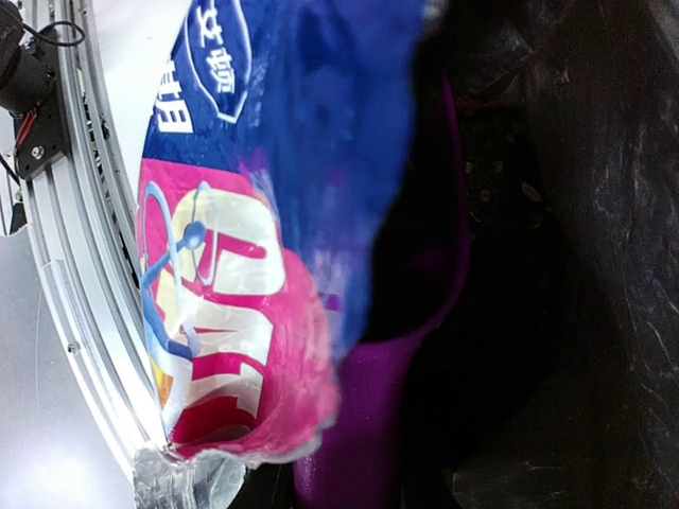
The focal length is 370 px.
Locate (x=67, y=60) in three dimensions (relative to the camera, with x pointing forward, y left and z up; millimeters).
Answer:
(294, 297, 218)

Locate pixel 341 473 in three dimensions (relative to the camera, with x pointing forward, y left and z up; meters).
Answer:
(0.062, -0.002, -0.042)

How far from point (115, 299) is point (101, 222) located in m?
0.072

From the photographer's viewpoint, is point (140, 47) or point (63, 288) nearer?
point (63, 288)

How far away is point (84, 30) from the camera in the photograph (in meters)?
0.310

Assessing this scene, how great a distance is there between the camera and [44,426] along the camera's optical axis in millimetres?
264

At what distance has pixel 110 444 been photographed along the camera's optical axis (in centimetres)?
26.7

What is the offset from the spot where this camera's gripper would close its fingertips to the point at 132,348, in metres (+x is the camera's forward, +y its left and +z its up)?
(0.183, 0.172, -0.029)

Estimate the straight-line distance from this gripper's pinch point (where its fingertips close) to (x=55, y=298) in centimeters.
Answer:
31.7

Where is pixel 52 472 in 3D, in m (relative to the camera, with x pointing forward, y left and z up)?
(0.261, 0.299, -0.232)

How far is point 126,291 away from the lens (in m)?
0.282

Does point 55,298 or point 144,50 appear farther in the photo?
point 144,50

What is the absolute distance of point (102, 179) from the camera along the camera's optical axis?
29.1cm

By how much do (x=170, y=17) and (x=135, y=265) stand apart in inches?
10.54

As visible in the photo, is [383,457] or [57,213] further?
[57,213]

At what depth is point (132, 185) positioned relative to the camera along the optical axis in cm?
29.8

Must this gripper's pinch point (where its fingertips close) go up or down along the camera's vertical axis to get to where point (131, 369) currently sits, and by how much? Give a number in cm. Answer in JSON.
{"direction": "down", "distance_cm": 4.8}

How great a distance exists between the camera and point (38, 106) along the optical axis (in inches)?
10.85

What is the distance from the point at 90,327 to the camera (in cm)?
27.6

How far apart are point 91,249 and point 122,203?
0.051m

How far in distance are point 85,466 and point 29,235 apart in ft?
0.778

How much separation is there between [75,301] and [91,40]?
29.6cm

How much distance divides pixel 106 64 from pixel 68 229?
0.605 feet

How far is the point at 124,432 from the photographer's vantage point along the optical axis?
0.269 m

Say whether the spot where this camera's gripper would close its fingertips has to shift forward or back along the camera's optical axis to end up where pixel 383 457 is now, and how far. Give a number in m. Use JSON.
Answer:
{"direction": "back", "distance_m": 0.030}
